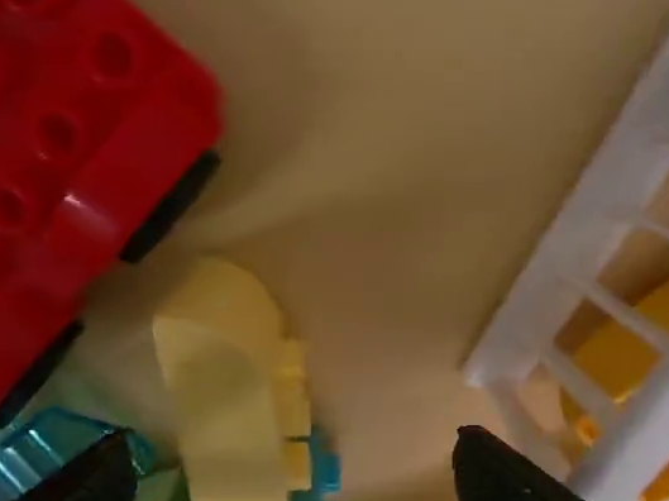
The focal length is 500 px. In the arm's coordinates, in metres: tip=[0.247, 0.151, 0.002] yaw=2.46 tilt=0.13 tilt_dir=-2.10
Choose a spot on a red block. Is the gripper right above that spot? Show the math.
Red block: at (42, 114)
Where the gripper would land: (295, 439)
Error right in the picture ≈ -0.040 m
Error up in the picture ≈ 0.063 m
Picture right, in the arm's axes = (cos(yaw), sin(yaw)) = (cos(2.46), sin(2.46)) = (-0.777, 0.630)
Picture up, in the arm's axes = (-sin(yaw), cos(yaw)) = (-0.630, -0.777)
Move = error right · picture right + error up · picture up = -0.040 · (-0.777, 0.630) + 0.063 · (-0.630, -0.777) = (-0.009, -0.074) m
Goal = tip + move = (0.247, 0.151) + (-0.009, -0.074) = (0.238, 0.077) m
Length of the move = √((-0.009)² + (-0.074)²) = 0.075 m
Lined up (within 0.02 m)? 0.075 ≥ 0.02, so no
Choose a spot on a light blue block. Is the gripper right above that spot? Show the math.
Light blue block: at (5, 462)
Where the gripper would land: (295, 439)
Error right in the picture ≈ -0.066 m
Error up in the picture ≈ -0.012 m
Picture right, in the arm's axes = (cos(yaw), sin(yaw)) = (cos(2.46), sin(2.46)) = (-0.777, 0.630)
Picture up, in the arm's axes = (-sin(yaw), cos(yaw)) = (-0.630, -0.777)
Move = error right · picture right + error up · picture up = -0.066 · (-0.777, 0.630) + (-0.012) · (-0.630, -0.777) = (0.059, -0.032) m
Goal = tip + move = (0.247, 0.151) + (0.059, -0.032) = (0.306, 0.119) m
Length of the move = √(0.059² + (-0.032)²) = 0.067 m
Lined up (within 0.02 m)? 0.067 ≥ 0.02, so no
